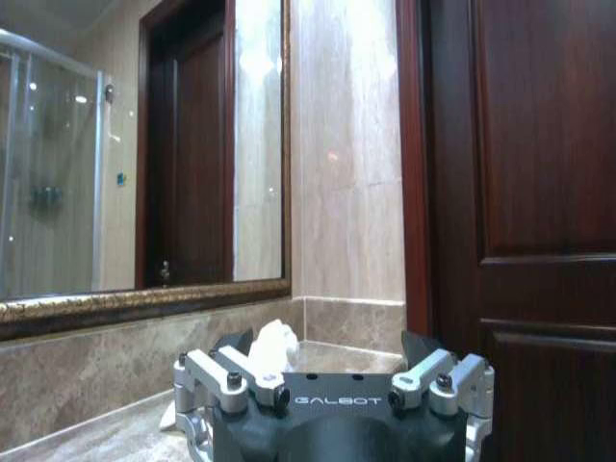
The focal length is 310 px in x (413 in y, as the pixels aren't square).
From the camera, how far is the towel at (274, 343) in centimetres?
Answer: roughly 65.1 cm
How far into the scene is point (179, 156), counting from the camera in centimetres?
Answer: roughly 173.9 cm
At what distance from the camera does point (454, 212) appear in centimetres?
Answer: roughly 98.2 cm
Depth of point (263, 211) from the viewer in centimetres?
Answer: roughly 128.0 cm
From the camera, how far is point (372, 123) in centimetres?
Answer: roughly 105.3 cm
